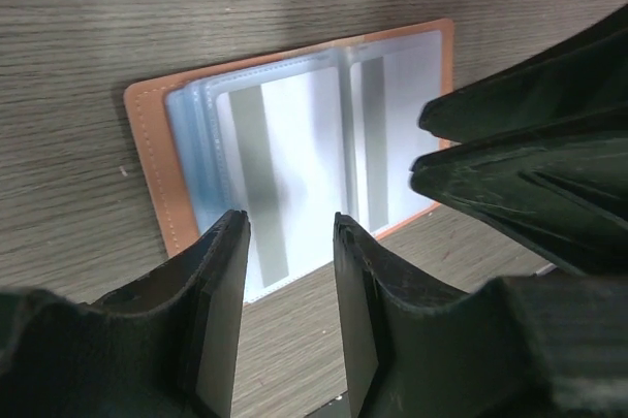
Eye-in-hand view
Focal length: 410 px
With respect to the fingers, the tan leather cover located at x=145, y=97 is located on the left.
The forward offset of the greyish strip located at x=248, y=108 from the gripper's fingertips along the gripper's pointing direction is 3.2 cm.
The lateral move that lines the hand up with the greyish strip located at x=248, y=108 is 1.5 cm left.
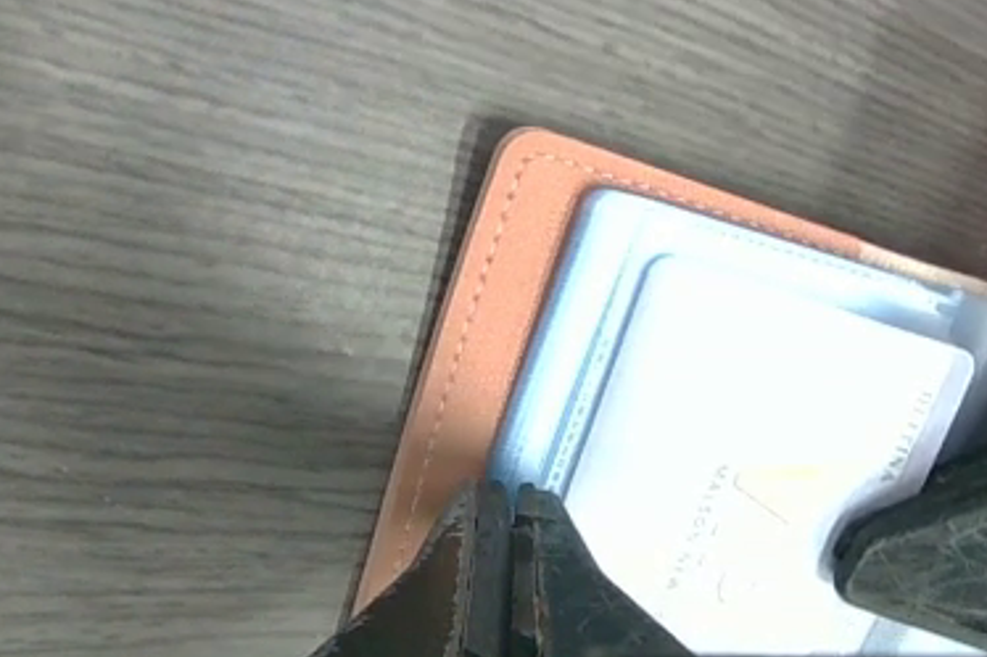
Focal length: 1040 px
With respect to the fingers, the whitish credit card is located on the right.
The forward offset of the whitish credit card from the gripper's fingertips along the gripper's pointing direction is 1.6 cm.
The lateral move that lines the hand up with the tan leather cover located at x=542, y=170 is 0.5 cm right.
